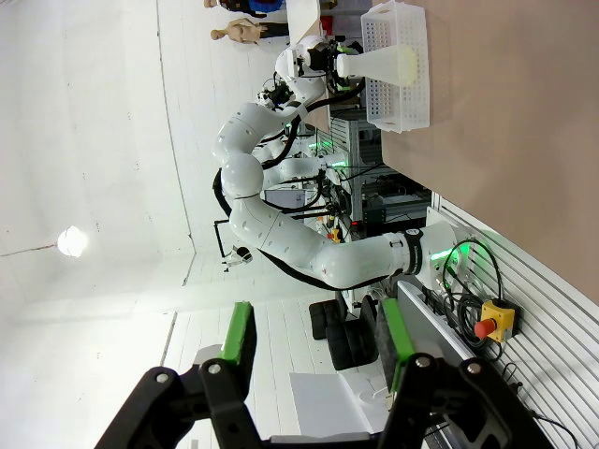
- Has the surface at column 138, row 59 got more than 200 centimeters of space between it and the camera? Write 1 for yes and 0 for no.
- 1
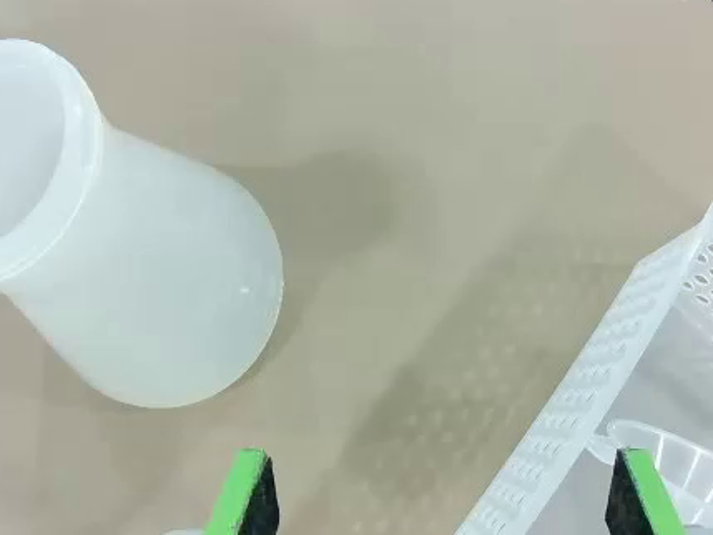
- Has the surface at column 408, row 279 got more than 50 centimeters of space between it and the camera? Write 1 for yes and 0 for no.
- 0
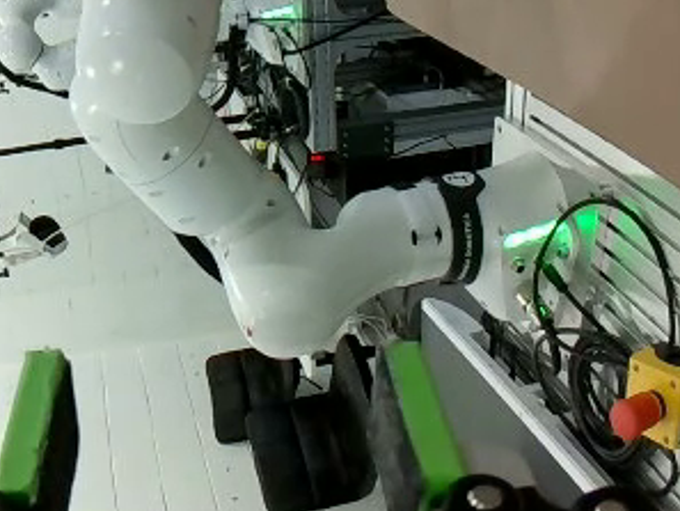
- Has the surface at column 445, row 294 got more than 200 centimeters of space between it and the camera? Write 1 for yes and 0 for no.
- 0
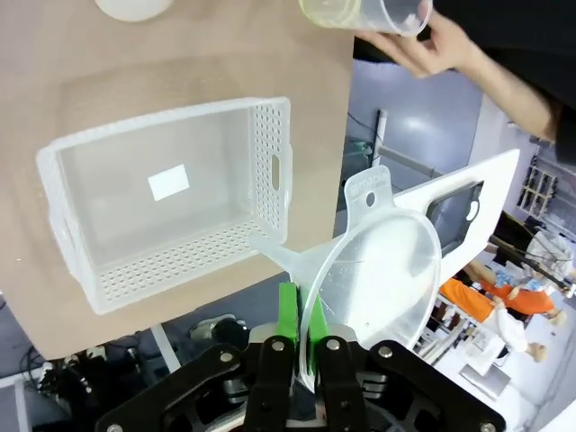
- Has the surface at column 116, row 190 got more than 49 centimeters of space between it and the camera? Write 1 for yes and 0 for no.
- 0
